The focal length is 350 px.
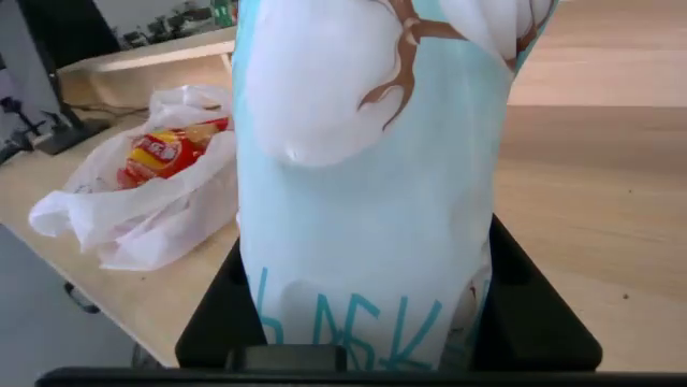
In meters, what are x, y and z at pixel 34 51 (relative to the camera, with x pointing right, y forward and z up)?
(-0.773, 0.875, 0.351)

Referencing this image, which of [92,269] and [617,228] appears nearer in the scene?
[617,228]

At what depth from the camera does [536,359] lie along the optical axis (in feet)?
0.214

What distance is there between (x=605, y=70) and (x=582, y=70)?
2.5 centimetres

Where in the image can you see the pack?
[370,129]

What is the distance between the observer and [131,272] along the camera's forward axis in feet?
1.453

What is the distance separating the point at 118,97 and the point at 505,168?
133.7 cm

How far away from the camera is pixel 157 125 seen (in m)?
0.596

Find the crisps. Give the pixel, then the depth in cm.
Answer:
[166,151], 49.4 cm

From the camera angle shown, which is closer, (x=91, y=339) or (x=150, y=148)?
(x=150, y=148)

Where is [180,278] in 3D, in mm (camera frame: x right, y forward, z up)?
(-190, 409, -102)

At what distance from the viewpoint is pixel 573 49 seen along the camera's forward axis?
0.439 metres

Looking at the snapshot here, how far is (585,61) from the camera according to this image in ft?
1.443

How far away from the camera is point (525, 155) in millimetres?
443

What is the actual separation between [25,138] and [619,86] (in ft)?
4.935

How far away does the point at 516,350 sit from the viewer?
0.067 meters

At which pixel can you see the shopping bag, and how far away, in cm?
[118,215], 35.7 cm

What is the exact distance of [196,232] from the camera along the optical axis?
432 millimetres

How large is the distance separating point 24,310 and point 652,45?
1895 mm

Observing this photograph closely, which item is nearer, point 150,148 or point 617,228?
point 617,228
